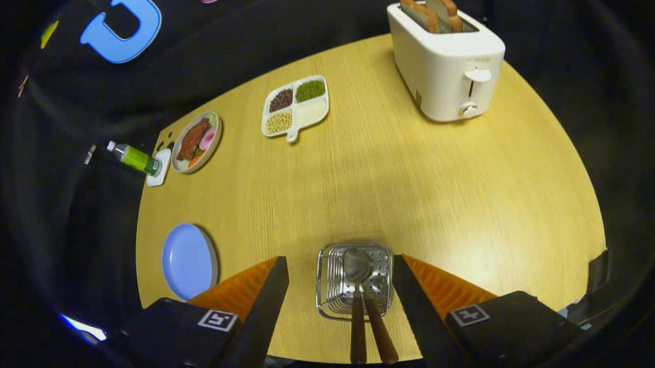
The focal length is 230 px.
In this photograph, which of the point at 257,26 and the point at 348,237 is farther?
the point at 257,26

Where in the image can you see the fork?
[381,330]

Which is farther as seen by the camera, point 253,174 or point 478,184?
point 253,174

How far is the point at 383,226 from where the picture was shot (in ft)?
1.023

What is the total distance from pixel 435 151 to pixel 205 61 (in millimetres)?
670

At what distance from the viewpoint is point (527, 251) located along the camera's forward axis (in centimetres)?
21.2

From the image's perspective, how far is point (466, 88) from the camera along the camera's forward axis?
22.9 cm

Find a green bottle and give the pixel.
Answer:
(135, 157)

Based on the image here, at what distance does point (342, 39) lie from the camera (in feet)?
1.738

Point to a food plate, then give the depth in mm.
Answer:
[197, 141], 566 mm

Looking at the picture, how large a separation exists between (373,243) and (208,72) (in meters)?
0.701

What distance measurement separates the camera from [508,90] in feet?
0.929

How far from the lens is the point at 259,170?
449 millimetres

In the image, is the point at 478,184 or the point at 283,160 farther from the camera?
the point at 283,160

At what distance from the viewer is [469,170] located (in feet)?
0.936

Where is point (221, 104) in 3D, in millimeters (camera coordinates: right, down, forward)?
(-334, -278, 630)

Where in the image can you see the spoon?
(356,265)

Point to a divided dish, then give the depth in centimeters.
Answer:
(295, 107), 46.4 centimeters

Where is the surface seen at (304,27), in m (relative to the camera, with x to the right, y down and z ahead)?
(-0.070, -0.474, 0.483)

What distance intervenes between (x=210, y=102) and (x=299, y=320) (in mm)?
754

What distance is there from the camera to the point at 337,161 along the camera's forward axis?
380 mm

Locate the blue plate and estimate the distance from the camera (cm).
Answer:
(189, 260), 42.5 cm

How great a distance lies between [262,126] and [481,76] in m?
0.428
